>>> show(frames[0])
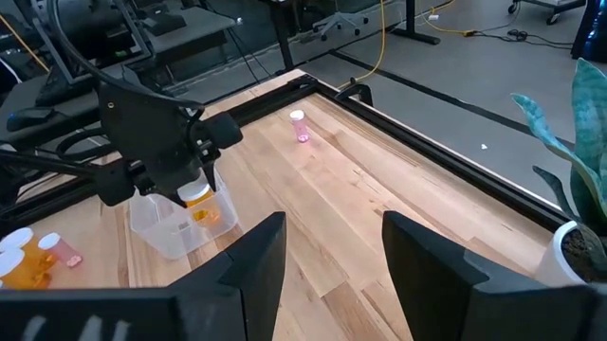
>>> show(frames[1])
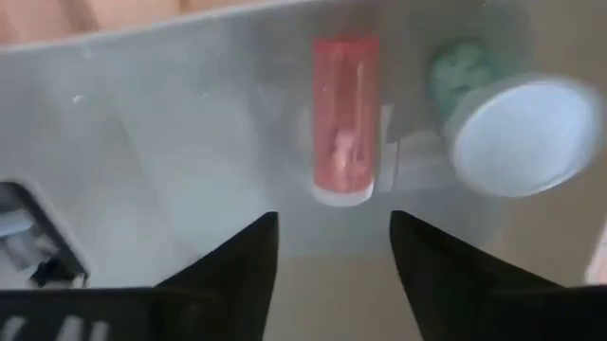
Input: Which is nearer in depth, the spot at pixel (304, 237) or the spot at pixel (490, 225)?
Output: The spot at pixel (490, 225)
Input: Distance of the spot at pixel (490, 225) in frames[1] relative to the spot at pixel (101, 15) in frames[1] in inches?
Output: Roughly 8.0 inches
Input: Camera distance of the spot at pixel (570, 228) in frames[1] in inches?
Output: Roughly 5.7 inches
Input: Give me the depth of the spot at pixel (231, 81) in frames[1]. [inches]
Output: Roughly 5.4 inches
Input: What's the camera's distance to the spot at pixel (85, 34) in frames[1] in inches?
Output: Roughly 5.4 inches
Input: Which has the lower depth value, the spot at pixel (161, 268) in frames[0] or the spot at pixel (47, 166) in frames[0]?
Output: The spot at pixel (161, 268) in frames[0]
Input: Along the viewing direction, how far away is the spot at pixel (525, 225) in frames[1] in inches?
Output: Roughly 5.8 inches
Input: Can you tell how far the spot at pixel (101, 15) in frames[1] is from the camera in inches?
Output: Roughly 5.2 inches
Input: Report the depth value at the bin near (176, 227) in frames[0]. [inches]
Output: Roughly 17.3 inches
